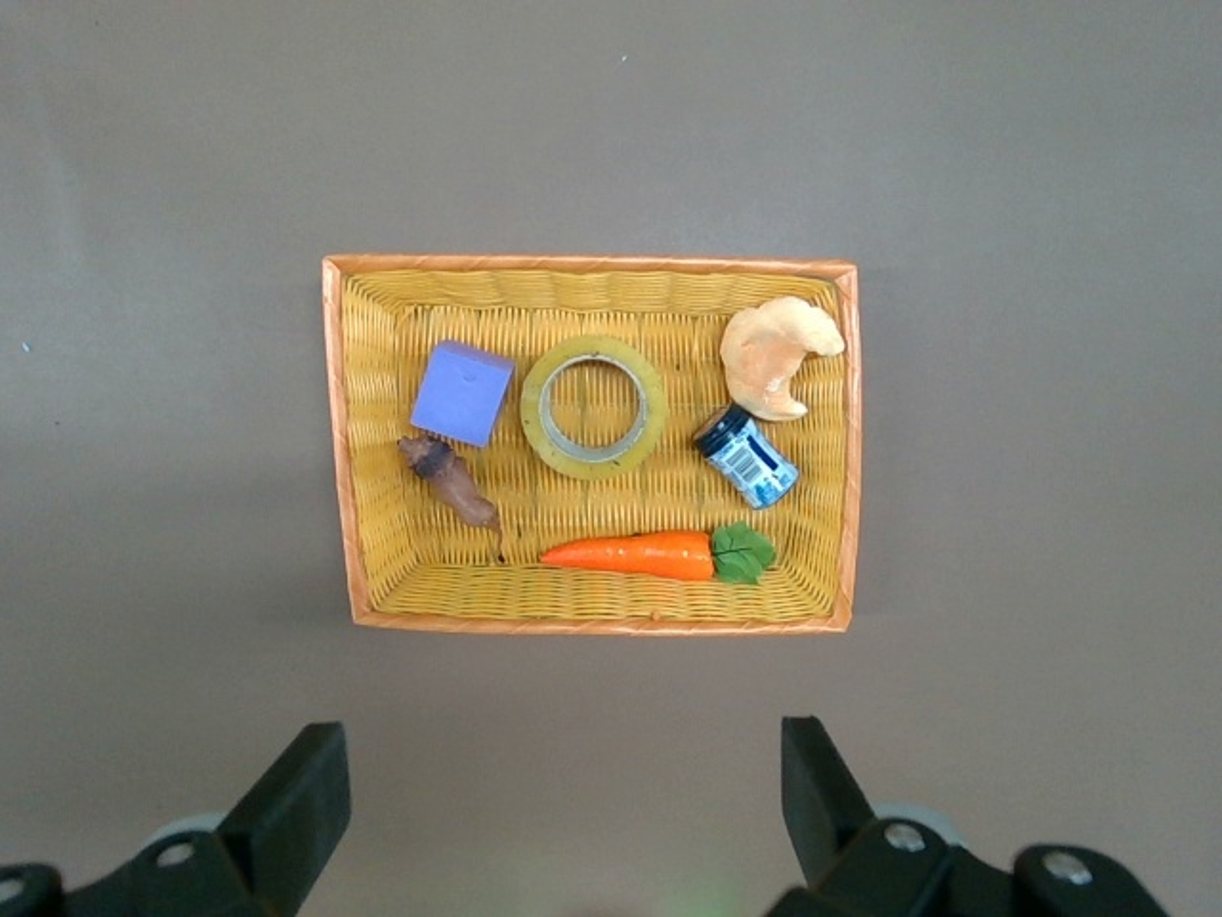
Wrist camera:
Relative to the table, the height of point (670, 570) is 29mm.
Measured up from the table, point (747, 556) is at 39mm.
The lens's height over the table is 618mm.
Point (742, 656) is 0mm above the table.
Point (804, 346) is 65mm above the table.
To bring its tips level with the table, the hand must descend 465mm.
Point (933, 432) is 0mm above the table.
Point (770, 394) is 46mm above the table.
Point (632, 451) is 43mm above the table.
